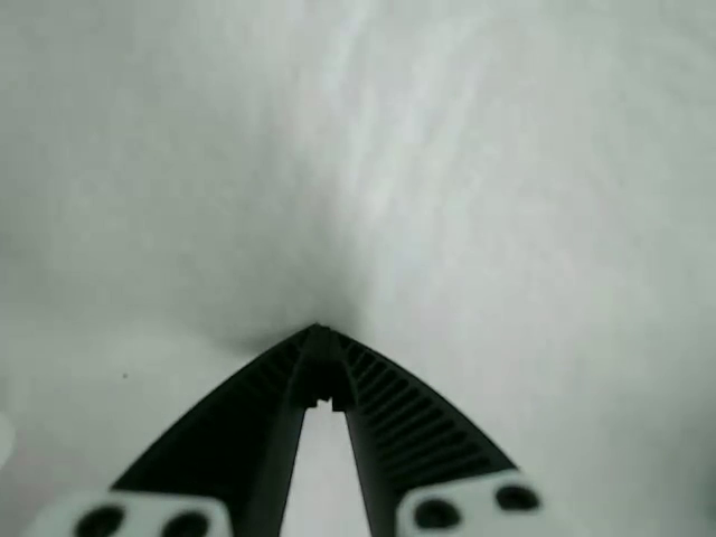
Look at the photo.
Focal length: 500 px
Work out how far the point at (608,445) is from the camera's viewpoint.
Answer:
About 130 millimeters from the camera.
What is the distance between the camera and the bare white table seen at (448,168)?
Answer:
That's 111 millimeters.
From where this photo was taken, how far away is the point at (445,301)?
Answer:
Estimated at 120 millimeters.
what is distance of the point at (576,166) to the camera
Answer:
Roughly 110 millimeters.
